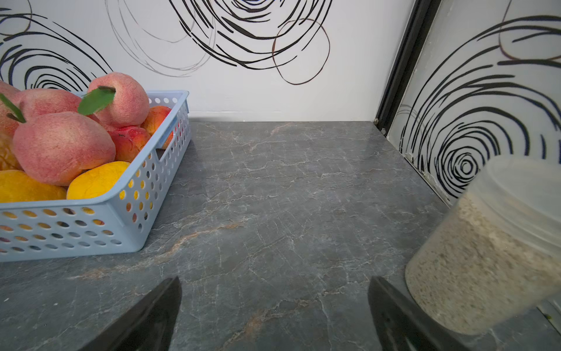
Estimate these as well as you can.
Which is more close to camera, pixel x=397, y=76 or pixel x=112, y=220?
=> pixel x=112, y=220
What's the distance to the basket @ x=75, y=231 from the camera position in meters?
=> 0.176
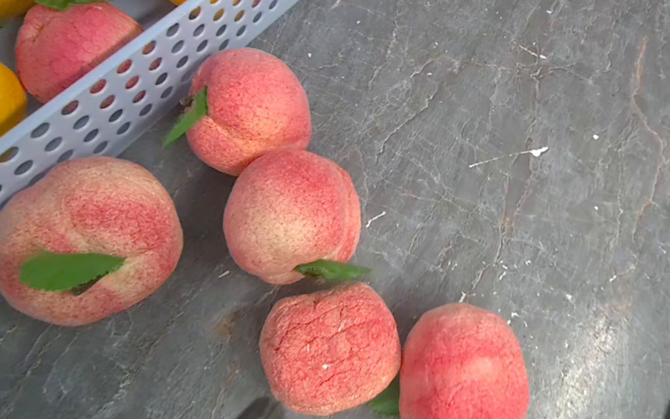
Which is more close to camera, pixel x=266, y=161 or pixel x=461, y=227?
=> pixel x=266, y=161
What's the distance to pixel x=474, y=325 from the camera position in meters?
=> 0.258
